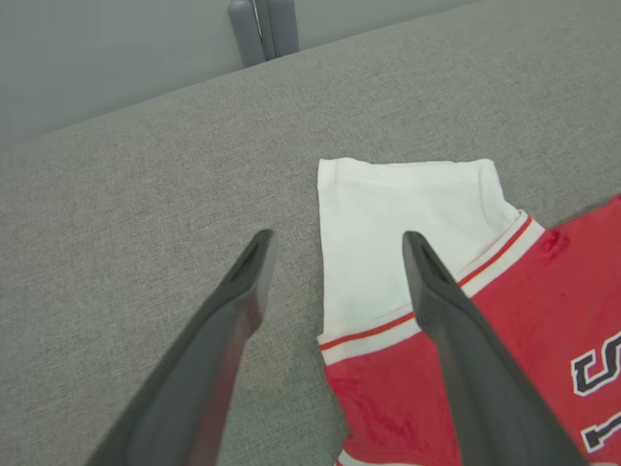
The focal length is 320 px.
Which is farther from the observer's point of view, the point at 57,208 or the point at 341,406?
the point at 57,208

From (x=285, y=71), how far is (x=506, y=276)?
242 millimetres

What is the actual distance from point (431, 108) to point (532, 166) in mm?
90

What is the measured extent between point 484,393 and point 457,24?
35.7 centimetres

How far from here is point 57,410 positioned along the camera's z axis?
18.9 centimetres

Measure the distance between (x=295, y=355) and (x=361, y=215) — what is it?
0.10m

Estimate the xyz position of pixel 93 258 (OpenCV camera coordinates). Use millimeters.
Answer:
(-145, 17, 218)

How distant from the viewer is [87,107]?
0.55m

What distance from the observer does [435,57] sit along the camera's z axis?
27.3cm

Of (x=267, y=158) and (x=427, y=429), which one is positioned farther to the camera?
(x=267, y=158)

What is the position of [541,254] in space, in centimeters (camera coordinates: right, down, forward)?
(15.0, 1.4, 19.5)

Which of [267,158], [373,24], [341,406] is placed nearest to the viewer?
[341,406]

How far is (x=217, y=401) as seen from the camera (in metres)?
0.07

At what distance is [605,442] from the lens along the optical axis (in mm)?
172

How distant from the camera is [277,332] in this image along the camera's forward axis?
196 mm

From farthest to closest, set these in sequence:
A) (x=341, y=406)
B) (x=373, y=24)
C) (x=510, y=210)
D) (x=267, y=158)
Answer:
(x=373, y=24), (x=267, y=158), (x=510, y=210), (x=341, y=406)

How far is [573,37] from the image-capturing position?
27.8 cm

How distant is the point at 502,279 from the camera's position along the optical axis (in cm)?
19.4

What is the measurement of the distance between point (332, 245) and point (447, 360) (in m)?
0.14

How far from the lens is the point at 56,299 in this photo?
0.690 ft

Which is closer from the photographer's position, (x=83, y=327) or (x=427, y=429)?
(x=427, y=429)

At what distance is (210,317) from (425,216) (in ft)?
0.57

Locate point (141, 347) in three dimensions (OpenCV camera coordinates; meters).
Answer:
(-0.102, 0.069, 0.197)
